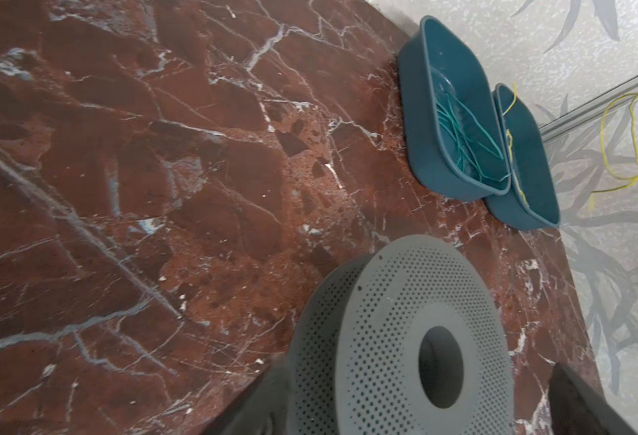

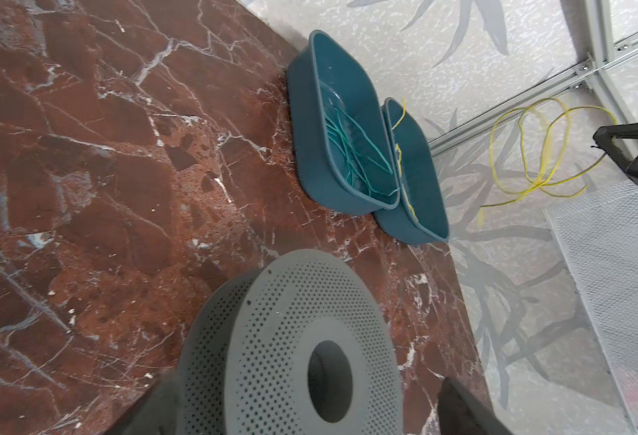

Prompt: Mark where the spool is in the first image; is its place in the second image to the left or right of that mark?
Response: left

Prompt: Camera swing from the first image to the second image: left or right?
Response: right

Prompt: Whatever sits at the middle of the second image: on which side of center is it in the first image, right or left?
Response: right

